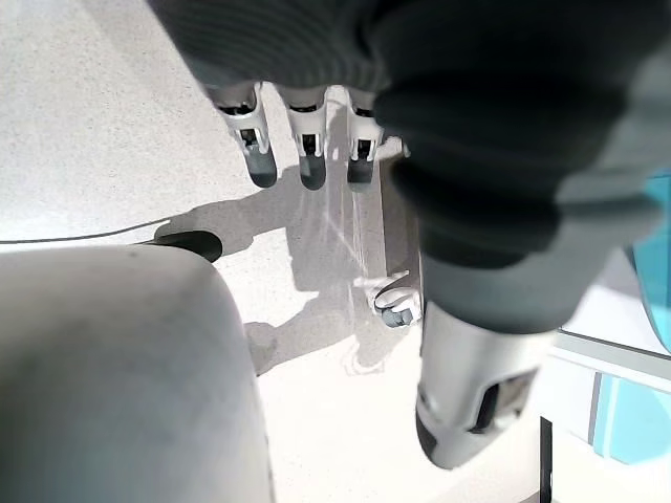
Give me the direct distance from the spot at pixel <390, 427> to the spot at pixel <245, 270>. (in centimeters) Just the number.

55.7

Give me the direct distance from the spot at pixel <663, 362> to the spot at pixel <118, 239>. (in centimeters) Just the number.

79.7

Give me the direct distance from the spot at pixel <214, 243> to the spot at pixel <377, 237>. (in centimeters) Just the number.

37.6

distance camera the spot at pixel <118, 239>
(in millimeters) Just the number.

593

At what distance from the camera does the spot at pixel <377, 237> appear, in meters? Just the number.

0.781

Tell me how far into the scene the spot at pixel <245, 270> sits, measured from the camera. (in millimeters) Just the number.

681

